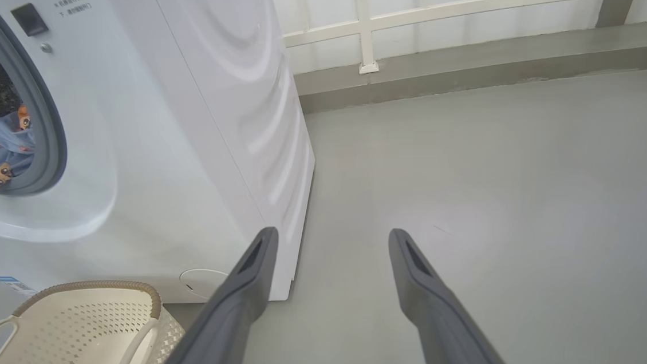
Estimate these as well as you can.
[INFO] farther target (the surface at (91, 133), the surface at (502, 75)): surface at (502, 75)
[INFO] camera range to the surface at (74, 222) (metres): 0.298
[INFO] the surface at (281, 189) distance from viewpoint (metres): 0.387
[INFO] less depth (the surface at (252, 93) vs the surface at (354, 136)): surface at (252, 93)
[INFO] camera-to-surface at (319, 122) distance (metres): 0.703
